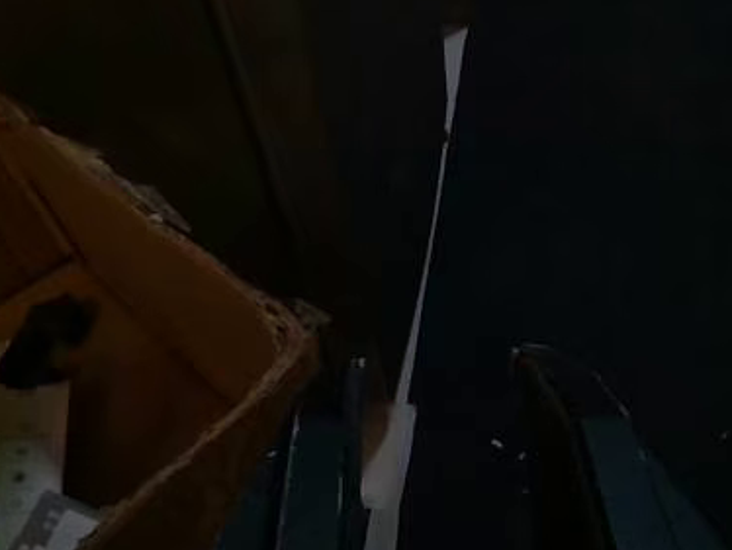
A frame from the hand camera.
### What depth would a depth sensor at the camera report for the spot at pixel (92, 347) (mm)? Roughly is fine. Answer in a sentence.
In camera coordinates, the spot at pixel (92, 347) has a depth of 503 mm.

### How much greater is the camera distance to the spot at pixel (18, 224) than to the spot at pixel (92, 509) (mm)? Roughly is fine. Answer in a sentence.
From the viewpoint, the spot at pixel (18, 224) is farther than the spot at pixel (92, 509) by approximately 110 mm.

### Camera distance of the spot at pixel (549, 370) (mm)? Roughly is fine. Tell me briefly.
The spot at pixel (549, 370) sits 98 mm from the camera.

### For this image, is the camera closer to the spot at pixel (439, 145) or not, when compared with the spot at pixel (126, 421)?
no

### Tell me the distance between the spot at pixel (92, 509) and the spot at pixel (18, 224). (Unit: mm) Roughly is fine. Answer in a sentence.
distance from the spot at pixel (92, 509) to the spot at pixel (18, 224) is roughly 205 mm

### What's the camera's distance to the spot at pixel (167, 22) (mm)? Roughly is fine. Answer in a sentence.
Measured from the camera, the spot at pixel (167, 22) is 504 mm away.

